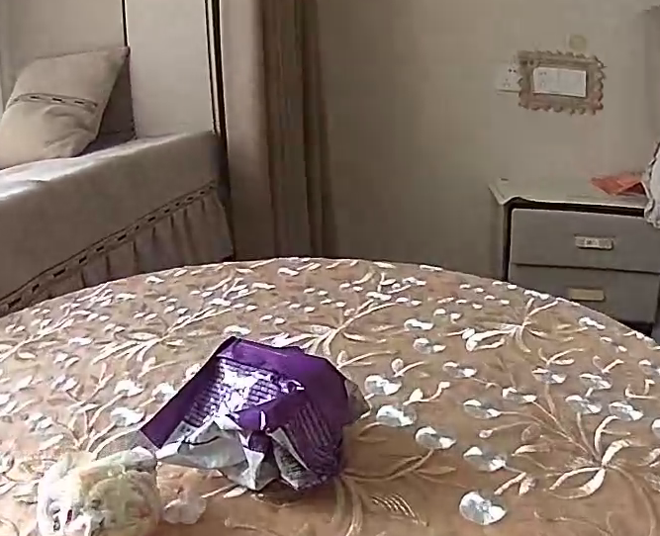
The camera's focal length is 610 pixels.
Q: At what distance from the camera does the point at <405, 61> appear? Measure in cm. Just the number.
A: 183.7
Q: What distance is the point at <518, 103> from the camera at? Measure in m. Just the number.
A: 1.820
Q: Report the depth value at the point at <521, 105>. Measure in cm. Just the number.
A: 182.0
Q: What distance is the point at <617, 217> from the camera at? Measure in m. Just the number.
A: 1.473
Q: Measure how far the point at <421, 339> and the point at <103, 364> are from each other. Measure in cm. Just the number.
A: 25.8
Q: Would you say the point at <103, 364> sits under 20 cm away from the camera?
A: no
